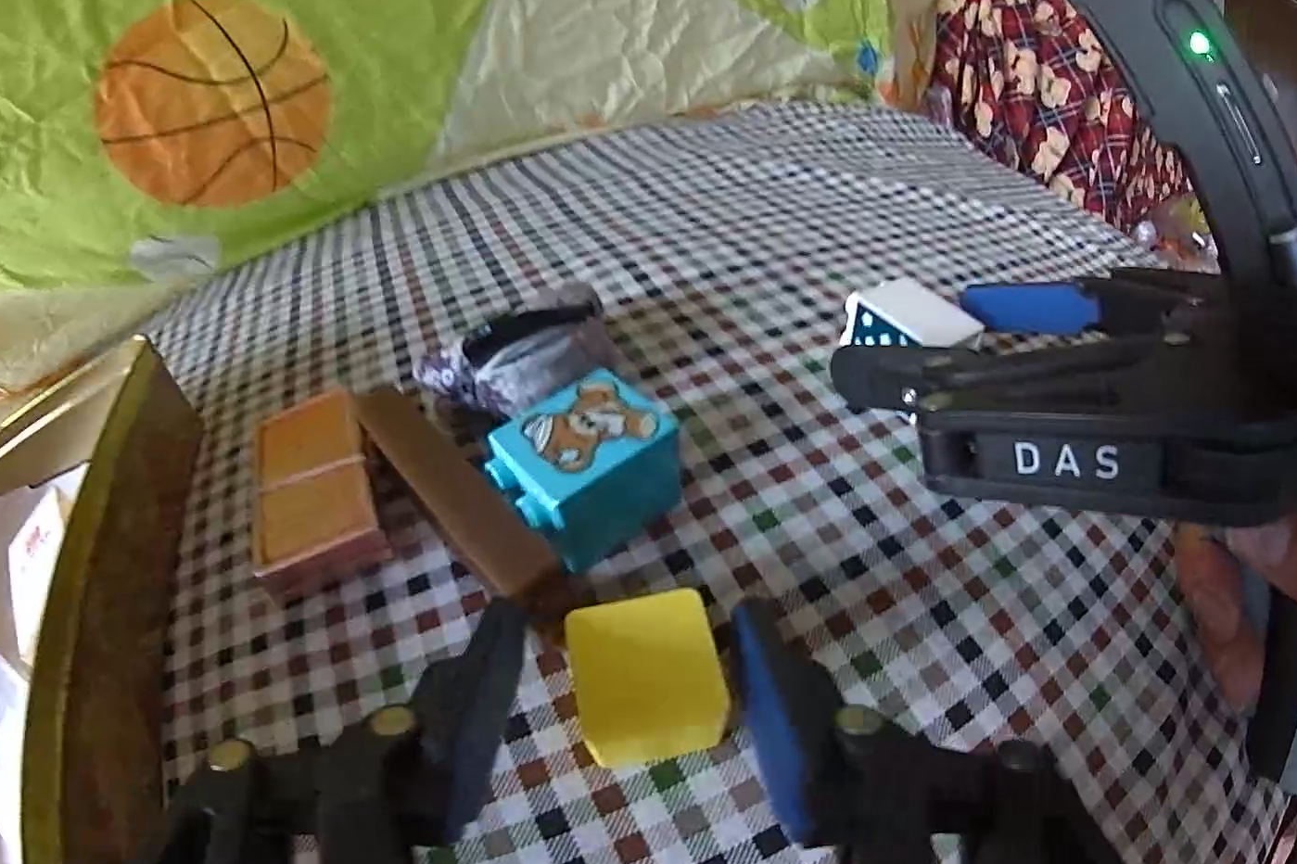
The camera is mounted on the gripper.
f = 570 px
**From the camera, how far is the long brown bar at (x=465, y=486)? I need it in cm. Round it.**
14

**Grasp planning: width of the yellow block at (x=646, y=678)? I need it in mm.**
29

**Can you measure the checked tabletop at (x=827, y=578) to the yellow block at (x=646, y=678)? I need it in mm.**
63

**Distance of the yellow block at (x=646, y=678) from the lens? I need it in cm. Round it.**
10

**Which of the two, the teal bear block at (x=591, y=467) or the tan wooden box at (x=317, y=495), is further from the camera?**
tan wooden box

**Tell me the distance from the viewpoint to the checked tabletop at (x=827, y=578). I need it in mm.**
140

